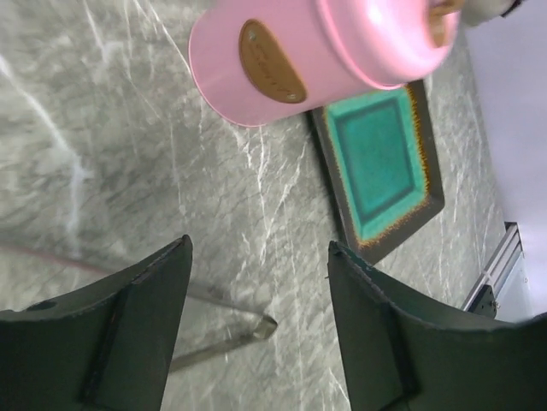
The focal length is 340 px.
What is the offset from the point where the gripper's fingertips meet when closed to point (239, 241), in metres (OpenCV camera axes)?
(-0.023, 0.012, 0.146)

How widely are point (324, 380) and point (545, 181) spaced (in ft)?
1.945

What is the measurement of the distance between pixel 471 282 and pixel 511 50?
0.407 metres

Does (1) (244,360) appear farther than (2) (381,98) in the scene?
No

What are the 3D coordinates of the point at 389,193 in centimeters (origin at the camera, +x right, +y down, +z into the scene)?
(14.4, -1.8, 41.1)

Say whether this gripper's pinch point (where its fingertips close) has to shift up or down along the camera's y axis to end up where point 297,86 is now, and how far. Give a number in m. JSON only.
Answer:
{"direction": "up", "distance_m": 0.093}

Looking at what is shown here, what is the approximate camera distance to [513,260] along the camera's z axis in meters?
0.703

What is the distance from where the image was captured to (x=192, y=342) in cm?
26.8

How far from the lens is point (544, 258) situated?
71.1cm

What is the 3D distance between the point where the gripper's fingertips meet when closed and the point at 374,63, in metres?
0.111

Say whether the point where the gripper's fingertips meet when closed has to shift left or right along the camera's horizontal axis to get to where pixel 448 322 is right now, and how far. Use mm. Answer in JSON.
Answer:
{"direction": "right", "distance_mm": 39}

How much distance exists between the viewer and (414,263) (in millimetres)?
469

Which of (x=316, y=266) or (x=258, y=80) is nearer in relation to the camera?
(x=258, y=80)

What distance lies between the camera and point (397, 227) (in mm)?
409

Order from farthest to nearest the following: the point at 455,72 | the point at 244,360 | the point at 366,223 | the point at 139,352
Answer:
the point at 455,72
the point at 366,223
the point at 244,360
the point at 139,352

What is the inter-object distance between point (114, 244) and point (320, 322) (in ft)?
0.736

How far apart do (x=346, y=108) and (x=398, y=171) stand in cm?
12.0

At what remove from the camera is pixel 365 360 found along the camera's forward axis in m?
0.089

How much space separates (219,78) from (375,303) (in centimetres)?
21.4

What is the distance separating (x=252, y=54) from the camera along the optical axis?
208 millimetres

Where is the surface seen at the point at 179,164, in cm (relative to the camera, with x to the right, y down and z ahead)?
(-7.2, -3.3, 26.1)

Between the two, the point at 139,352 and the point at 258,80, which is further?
the point at 258,80

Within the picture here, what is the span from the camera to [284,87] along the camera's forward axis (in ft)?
0.701

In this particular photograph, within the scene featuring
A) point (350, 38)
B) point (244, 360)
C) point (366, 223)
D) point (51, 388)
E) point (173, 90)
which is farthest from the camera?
point (366, 223)

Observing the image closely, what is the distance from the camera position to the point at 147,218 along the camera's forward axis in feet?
0.808

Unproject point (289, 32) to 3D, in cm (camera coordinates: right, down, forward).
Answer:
(0.9, -9.5, 18.2)

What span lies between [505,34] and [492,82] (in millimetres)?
78
